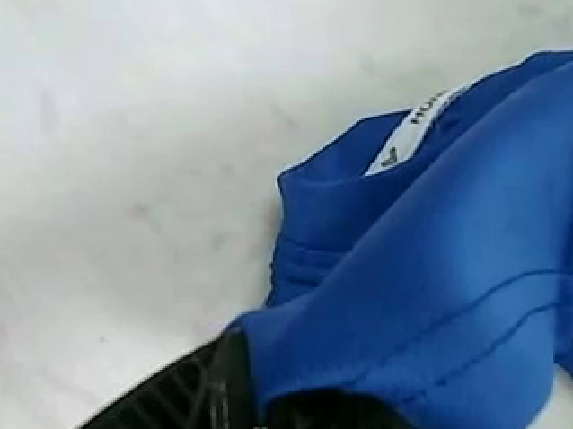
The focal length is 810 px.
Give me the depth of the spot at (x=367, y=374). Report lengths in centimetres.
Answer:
about 12.2 centimetres
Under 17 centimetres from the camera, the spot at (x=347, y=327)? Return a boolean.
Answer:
true
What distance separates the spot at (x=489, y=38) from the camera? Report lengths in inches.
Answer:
about 7.9 inches
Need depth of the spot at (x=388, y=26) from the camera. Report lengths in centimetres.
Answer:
about 20.3 centimetres
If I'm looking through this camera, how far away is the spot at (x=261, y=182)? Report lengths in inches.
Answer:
about 8.4 inches
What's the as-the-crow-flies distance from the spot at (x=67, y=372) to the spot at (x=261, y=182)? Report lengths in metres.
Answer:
about 0.079 metres
